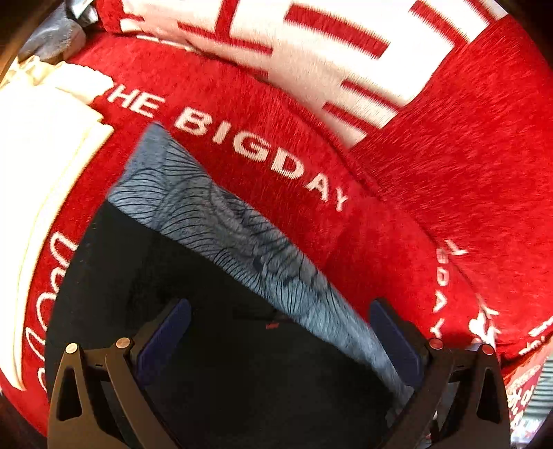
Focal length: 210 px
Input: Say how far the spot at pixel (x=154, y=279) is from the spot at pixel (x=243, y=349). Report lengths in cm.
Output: 7 centimetres
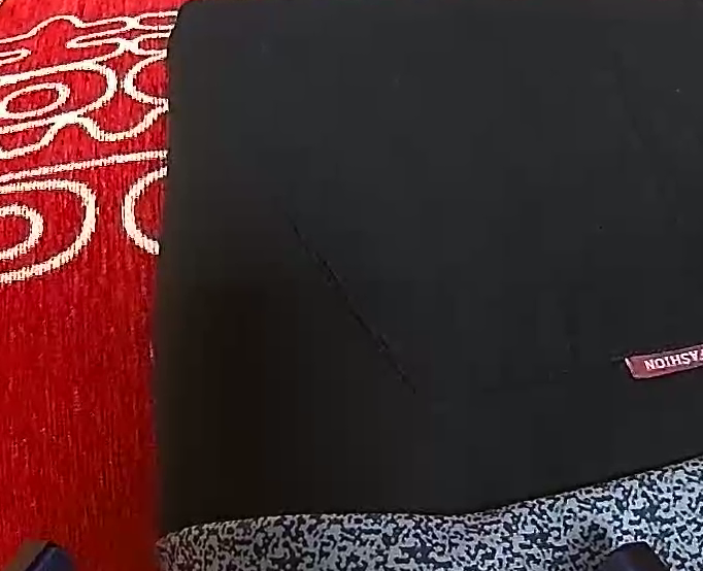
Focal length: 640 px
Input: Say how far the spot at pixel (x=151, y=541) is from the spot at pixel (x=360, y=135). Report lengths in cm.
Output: 13 centimetres
